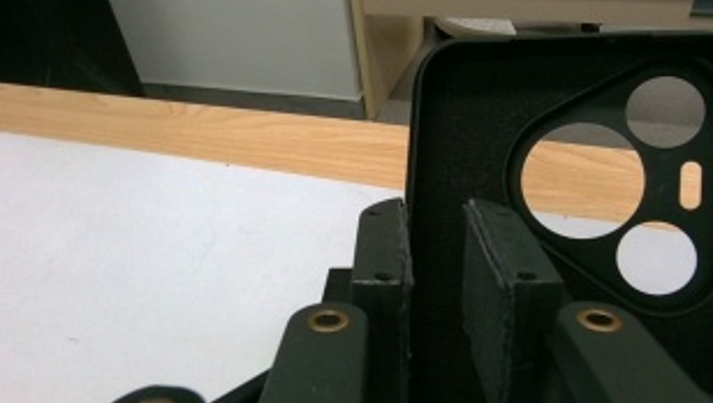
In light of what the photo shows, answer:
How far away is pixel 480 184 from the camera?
10.8 cm

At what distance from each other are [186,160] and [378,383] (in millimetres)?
281

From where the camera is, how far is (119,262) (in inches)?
10.39

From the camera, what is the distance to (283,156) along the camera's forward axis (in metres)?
0.36

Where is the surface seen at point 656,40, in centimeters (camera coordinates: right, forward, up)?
(6.8, 11.0, 3.7)

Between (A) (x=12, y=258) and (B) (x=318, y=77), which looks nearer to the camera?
(A) (x=12, y=258)

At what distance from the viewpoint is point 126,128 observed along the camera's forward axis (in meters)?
0.42

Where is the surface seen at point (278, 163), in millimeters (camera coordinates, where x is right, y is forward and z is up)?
(-52, 350, 26)

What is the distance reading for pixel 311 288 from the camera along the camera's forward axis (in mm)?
233

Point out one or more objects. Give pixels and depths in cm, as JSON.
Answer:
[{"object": "black phone case", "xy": [584, 200], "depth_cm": 27.1}]

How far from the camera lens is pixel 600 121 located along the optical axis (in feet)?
0.39

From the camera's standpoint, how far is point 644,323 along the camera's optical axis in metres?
0.11

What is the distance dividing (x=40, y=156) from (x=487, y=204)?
0.35 m

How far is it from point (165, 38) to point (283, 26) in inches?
16.88

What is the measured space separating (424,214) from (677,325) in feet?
0.21

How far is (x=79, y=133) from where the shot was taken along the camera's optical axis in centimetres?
42.2

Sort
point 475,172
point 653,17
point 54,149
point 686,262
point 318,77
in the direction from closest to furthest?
point 475,172
point 686,262
point 54,149
point 653,17
point 318,77
